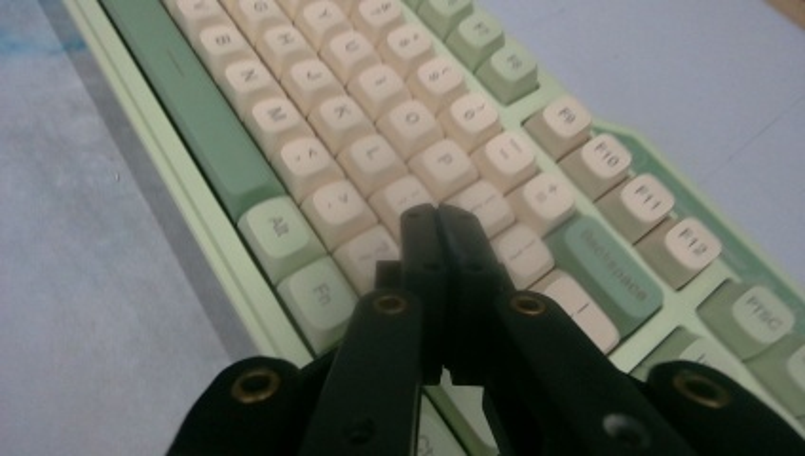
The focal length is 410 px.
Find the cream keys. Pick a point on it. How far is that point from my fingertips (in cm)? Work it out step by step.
Where the fingertips would meet: pixel (434, 252), depth ≈ 11.2 cm
Cream keys: pixel (409, 204), depth ≈ 12.6 cm
Forward = object depth − fingertip depth = 12.6 − 11.2 = 1.4 cm
Right of the fingertips ≈ -0.7 cm
Down from the fingertips ≈ -1.4 cm
Straight-line distance = √(forward² + right² + down²) = √(1.4² + (-0.7)² + (-1.4)²) = 2.1 cm
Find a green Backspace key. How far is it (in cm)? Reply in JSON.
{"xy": [608, 272], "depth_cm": 12.2}
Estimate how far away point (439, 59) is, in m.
0.149
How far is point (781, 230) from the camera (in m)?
0.190
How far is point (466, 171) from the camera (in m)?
0.133
